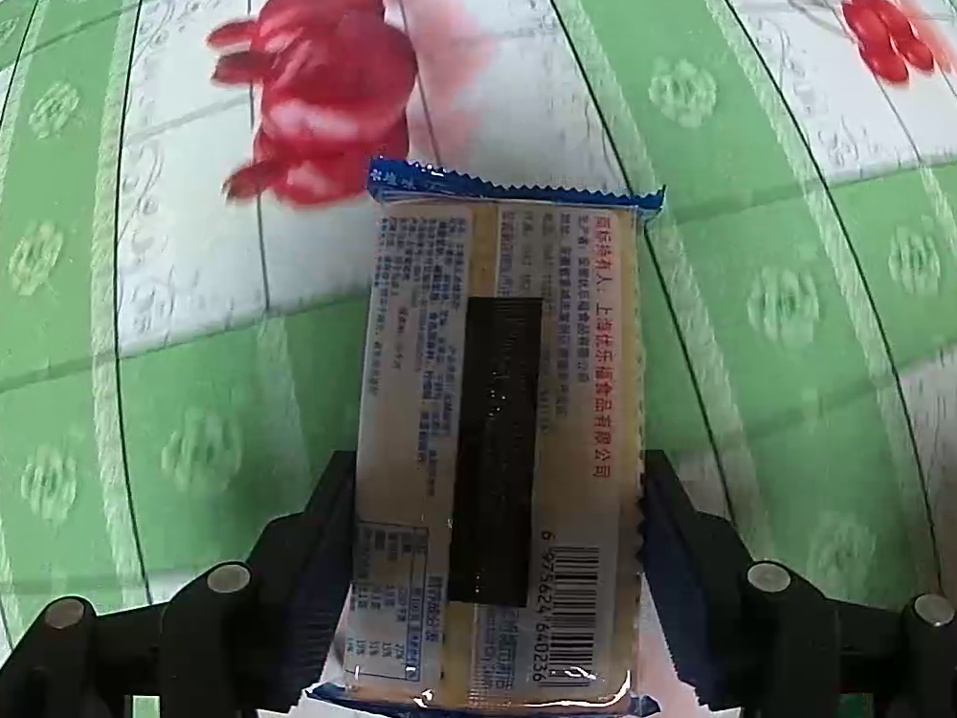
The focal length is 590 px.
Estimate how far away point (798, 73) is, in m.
0.162
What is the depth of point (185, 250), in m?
0.140
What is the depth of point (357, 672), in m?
0.091
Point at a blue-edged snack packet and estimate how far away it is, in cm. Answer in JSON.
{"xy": [498, 432], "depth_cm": 10.3}
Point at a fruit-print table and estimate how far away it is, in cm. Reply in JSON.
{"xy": [767, 279], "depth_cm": 14.2}
